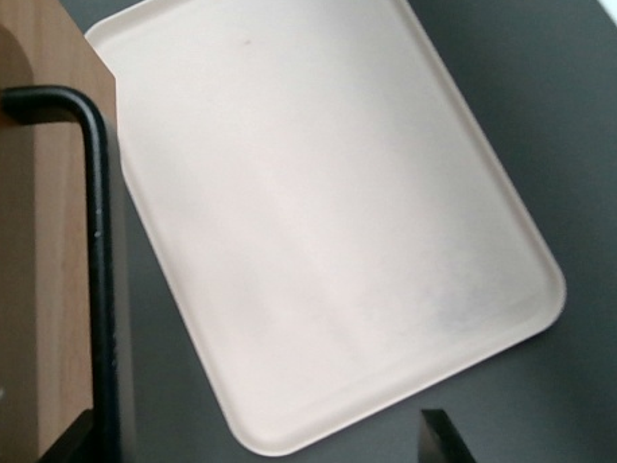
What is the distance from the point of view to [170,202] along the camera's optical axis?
416 mm

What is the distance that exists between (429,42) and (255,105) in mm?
152

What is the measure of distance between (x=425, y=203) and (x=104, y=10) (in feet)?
1.05

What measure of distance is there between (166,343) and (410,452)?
200 mm

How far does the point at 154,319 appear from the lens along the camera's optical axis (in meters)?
0.40

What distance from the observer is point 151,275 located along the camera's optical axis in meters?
0.41

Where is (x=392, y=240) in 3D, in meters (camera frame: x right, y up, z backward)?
(0.065, -0.007, -0.408)

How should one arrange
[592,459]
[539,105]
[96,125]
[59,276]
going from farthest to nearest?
[539,105], [592,459], [59,276], [96,125]

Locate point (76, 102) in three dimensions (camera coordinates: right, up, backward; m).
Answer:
(-0.067, 0.037, -0.148)

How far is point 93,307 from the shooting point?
0.13 metres

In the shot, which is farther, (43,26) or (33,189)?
(43,26)

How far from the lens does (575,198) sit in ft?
1.34

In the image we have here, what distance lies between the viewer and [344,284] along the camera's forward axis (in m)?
0.40

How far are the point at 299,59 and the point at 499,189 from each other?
19.3 centimetres

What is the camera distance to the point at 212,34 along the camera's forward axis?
44.1 cm

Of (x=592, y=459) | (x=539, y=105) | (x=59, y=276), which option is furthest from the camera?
(x=539, y=105)

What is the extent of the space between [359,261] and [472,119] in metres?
0.15

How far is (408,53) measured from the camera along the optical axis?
43.5 centimetres

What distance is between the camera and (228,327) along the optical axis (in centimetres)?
39.8

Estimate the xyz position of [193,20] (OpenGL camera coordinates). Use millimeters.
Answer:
(-99, 181, -443)

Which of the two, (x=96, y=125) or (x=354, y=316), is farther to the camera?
(x=354, y=316)

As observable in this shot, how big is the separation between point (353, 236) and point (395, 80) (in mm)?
135
